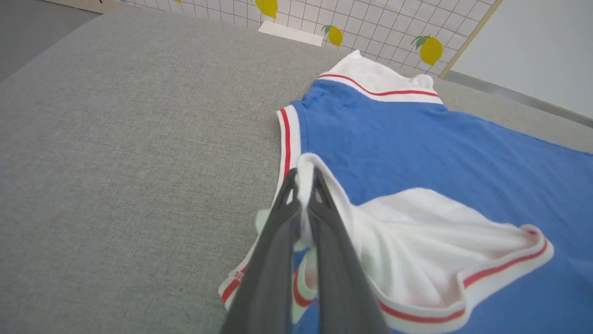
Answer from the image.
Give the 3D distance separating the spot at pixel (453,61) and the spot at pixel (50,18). ~1558 mm
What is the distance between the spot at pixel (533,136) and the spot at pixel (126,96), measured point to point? ~524 mm
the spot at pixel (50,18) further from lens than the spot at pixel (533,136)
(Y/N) Y
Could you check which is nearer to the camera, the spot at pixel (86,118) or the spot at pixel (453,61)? The spot at pixel (86,118)
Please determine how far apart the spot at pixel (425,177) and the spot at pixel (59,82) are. ~399 mm
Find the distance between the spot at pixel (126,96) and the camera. ~230 mm
